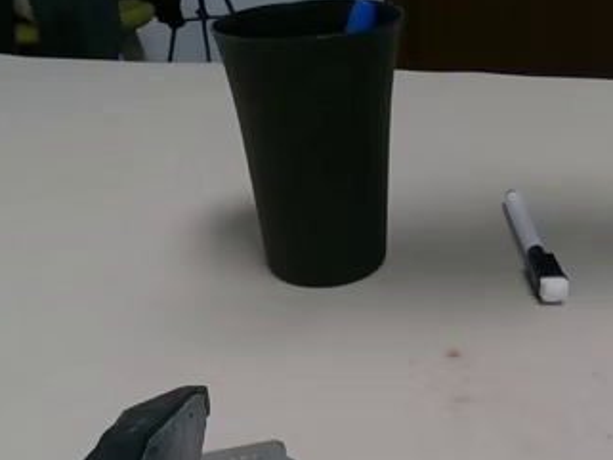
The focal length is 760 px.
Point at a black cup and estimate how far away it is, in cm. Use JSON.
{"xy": [312, 83], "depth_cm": 29.8}
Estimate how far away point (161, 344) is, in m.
0.327
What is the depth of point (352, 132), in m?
0.318
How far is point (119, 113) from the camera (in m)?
0.626
